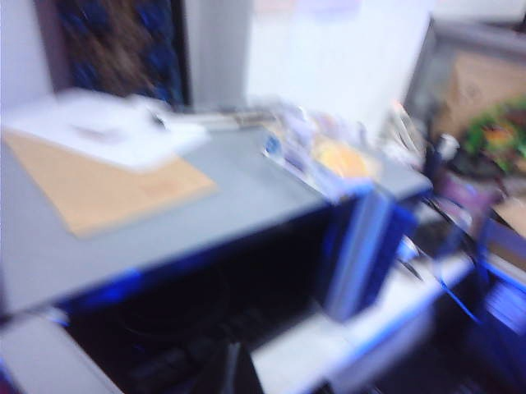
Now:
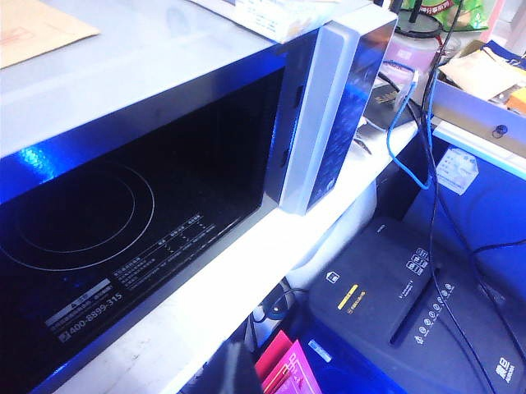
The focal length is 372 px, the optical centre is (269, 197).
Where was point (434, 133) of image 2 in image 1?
[488, 268]
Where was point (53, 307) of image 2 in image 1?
[144, 365]
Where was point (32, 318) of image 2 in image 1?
[128, 370]
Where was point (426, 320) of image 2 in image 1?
out of view
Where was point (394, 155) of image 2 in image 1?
[445, 284]
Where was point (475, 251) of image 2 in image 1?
out of view
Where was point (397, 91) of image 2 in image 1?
[451, 226]
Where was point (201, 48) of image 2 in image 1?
[279, 201]
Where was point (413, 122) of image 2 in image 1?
[468, 256]
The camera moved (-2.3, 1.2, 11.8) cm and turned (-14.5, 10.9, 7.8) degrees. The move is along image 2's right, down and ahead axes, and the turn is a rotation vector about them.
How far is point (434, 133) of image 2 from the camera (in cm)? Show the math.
In image 1: (488, 268)
Lens distortion: small
Without the rotation = (488, 268) rotated by (14.5, -10.9, -7.8) degrees = (401, 148)
Shift in x = 401 - 434 = -33 px
Pixels from centre = 401 - 269 = 132 px
Depth = (focal length × move right - pixels from centre × move ahead) / shift = (372 × (-2.3) - 132 × 11.8) / (-33) = (-855.6 - 1557.6) / (-33) = -2413.2 / (-33) = 73.1 cm
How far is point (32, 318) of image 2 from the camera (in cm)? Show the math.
In image 1: (128, 370)
Lens distortion: small
Without the rotation = (128, 370) rotated by (14.5, -10.9, -7.8) degrees = (77, 297)
Shift in x = 77 - 32 = 45 px
Pixels from centre = 77 - 269 = -192 px
Depth = (focal length × move right - pixels from centre × move ahead) / shift = (372 × (-2.3) - (-192) × 11.8) / 45 = (-855.6 - (-2265.6)) / 45 = 1410 / 45 = 31.3 cm
